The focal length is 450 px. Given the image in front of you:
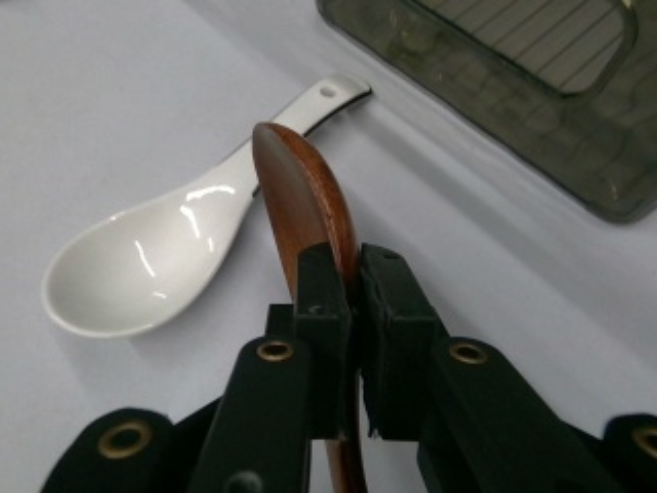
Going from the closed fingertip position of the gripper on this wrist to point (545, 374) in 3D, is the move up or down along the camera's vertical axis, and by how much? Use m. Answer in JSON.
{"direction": "down", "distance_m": 0.029}

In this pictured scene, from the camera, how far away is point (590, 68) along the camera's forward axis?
0.172 meters

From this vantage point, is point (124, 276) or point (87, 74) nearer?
point (124, 276)

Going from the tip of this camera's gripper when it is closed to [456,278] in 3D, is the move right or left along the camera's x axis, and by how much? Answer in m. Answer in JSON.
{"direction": "right", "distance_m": 0.037}

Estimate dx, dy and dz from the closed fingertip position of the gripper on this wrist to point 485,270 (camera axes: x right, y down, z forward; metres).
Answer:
(0.047, 0.001, 0.029)

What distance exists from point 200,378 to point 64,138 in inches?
4.47

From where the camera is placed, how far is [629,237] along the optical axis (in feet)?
0.476

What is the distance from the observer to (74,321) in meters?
0.116

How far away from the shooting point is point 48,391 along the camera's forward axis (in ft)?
0.419

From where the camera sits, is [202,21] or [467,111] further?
[202,21]

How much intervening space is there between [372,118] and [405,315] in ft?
0.382

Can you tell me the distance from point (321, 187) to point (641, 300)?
106 millimetres

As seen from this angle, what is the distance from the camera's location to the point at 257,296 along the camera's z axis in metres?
0.139

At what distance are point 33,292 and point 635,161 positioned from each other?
18.7 cm

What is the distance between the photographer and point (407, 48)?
0.161 meters

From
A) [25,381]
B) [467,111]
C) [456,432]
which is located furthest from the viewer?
[467,111]

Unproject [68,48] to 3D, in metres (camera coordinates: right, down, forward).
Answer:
(-0.117, -0.089, 0.193)

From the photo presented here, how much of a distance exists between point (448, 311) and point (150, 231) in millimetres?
96

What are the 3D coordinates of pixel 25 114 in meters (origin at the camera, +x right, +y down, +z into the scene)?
(-0.126, -0.055, 0.177)

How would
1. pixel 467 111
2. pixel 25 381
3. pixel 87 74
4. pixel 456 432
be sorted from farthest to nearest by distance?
pixel 87 74
pixel 467 111
pixel 25 381
pixel 456 432

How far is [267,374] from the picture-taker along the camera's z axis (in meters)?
0.061

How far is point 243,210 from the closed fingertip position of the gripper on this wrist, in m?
0.044

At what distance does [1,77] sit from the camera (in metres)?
0.187

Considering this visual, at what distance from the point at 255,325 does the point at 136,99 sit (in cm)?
11.0

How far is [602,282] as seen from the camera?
13.8cm

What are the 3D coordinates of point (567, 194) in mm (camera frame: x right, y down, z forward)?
(79, -17, 153)

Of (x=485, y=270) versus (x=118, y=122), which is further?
(x=118, y=122)
